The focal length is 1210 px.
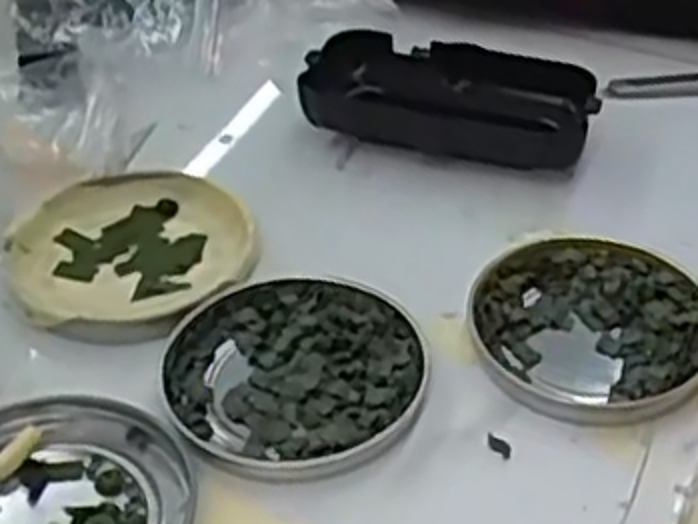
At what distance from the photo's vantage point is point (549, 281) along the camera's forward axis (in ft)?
1.33

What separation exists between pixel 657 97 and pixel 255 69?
0.557 feet

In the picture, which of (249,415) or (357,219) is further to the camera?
(357,219)

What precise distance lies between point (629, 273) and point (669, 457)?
74 mm

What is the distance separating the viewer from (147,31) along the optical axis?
50.9 centimetres

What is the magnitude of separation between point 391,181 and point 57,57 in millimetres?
150

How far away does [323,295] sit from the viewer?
0.40 metres

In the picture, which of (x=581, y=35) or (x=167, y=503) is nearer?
(x=167, y=503)

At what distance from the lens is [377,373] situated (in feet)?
1.21

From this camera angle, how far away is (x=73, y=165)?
439 mm

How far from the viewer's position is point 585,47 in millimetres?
530

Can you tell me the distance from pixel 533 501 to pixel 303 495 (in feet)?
0.21

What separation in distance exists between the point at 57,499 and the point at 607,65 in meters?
0.30

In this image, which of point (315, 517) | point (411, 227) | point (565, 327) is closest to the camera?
point (315, 517)

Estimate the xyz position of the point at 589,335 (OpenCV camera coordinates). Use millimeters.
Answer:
(78, 24, 387)

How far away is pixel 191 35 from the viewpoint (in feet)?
1.69

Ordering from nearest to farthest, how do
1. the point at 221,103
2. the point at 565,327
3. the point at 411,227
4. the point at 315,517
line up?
the point at 315,517 → the point at 565,327 → the point at 411,227 → the point at 221,103

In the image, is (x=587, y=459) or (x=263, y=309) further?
(x=263, y=309)

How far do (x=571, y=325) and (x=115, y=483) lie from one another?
150 millimetres

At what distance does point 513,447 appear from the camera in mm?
351

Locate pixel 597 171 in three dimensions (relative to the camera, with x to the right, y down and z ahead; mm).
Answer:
(95, -35, 458)

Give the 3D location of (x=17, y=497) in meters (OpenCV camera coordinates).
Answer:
(-0.091, 0.065, 0.346)

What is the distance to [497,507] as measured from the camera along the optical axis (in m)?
0.34
